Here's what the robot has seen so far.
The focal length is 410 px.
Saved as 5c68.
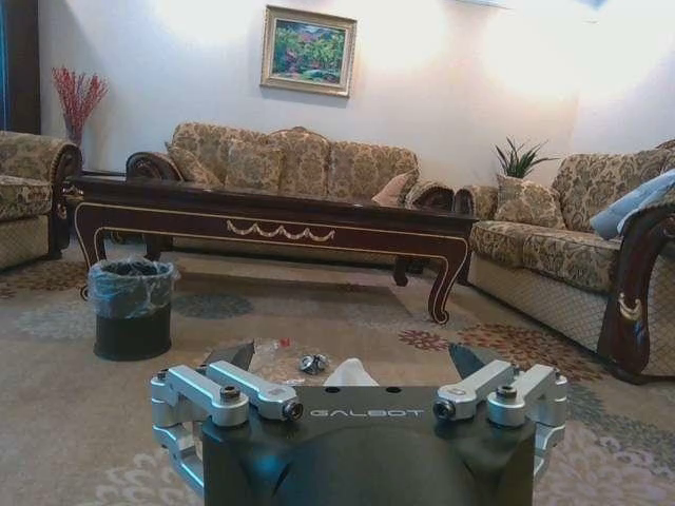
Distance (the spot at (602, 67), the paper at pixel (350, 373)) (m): 3.95
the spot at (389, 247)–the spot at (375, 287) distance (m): 0.71
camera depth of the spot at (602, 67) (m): 3.64
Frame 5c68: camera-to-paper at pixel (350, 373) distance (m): 1.19
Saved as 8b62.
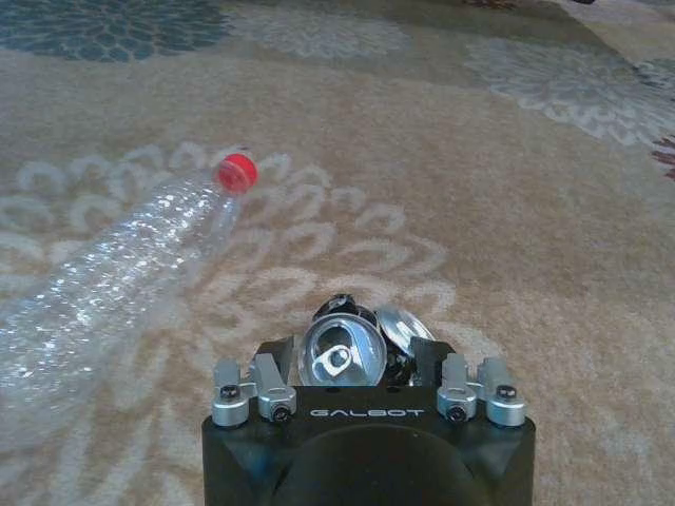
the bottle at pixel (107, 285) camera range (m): 0.26
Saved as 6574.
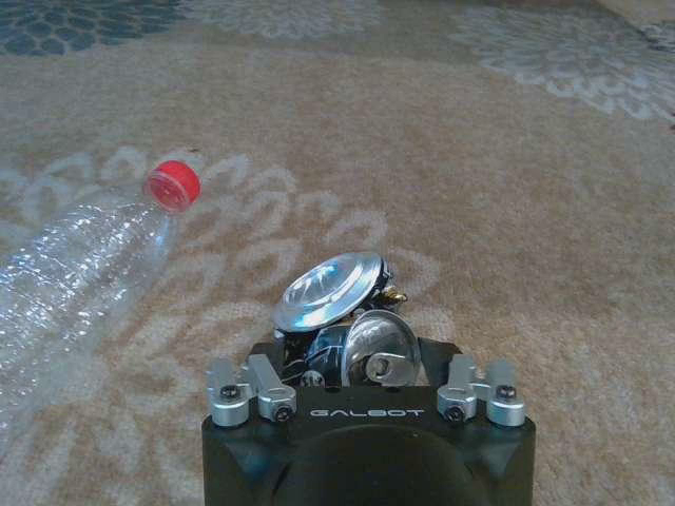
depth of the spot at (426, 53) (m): 0.57
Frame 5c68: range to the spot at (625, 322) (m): 1.45
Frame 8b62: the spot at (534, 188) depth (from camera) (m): 0.44
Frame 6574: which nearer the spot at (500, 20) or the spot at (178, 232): spot at (178, 232)
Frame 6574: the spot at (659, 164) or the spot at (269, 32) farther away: spot at (269, 32)
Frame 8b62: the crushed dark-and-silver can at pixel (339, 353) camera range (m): 0.21
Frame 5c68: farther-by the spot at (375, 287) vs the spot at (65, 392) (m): 1.45
